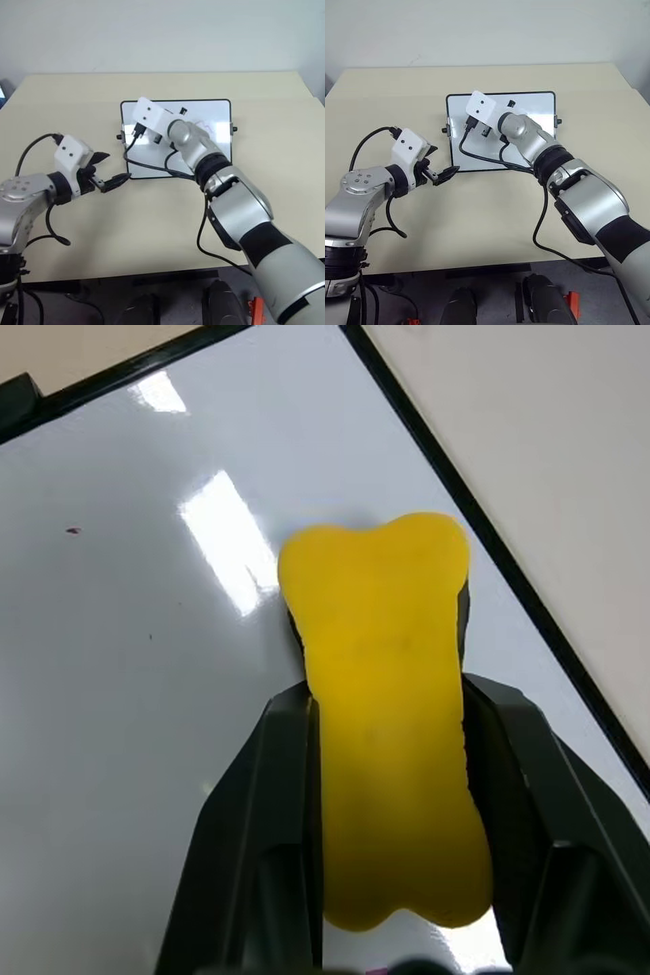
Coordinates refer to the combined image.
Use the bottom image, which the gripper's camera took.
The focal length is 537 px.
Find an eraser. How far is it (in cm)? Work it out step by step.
Position in the image: (388, 717)
Edges: (371, 528), (398, 910)
Span in pixels = √((398 − 371)² + (910 − 528)²) = 383 px
Real span ≈ 6.4 cm
Depth = focal length × real span ÷ span in pixels = 537 × 6.4 ÷ 383 = 9.0 cm
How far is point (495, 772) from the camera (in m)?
0.077
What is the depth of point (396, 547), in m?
0.096
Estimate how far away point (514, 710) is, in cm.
8.0
